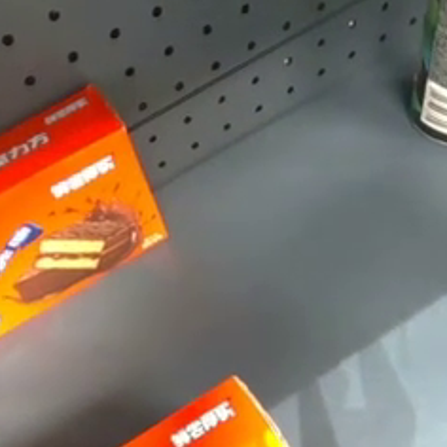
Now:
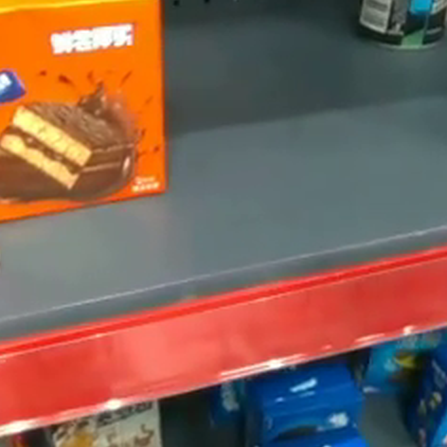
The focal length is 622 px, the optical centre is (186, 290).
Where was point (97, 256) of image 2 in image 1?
out of view
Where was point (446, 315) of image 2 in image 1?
out of view
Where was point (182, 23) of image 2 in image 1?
[205, 166]
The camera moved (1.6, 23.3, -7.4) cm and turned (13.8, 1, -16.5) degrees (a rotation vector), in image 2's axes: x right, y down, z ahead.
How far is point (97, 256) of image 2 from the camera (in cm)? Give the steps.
Same point in image 1: out of view, so can't triangulate
Depth by eye ≈ 28.4 cm
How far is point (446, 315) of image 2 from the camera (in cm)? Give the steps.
Same point in image 1: out of view, so can't triangulate
Depth by eye ≈ 31.0 cm
